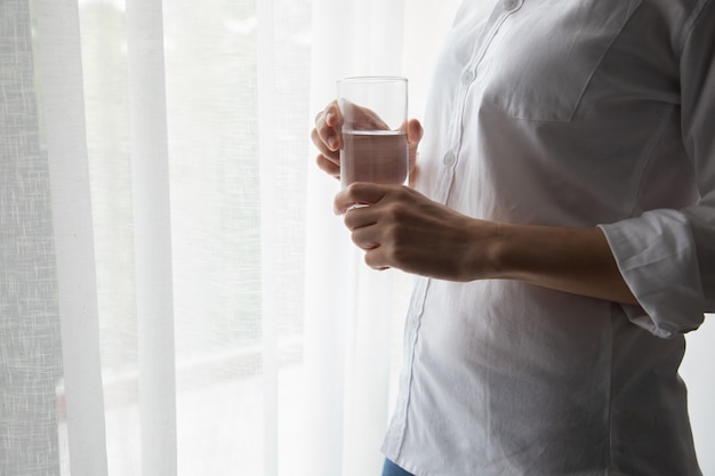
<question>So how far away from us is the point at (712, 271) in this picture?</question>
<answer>From the lens, the point at (712, 271) is about 33.1 inches away.</answer>
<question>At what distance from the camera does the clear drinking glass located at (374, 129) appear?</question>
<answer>From the viewpoint of this photo, the clear drinking glass located at (374, 129) is 36.8 inches away.</answer>
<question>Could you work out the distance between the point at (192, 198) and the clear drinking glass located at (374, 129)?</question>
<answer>The distance of the point at (192, 198) from the clear drinking glass located at (374, 129) is about 10.2 inches.</answer>
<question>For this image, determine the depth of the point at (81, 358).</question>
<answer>As far as I can tell, the point at (81, 358) is 38.6 inches from the camera.</answer>
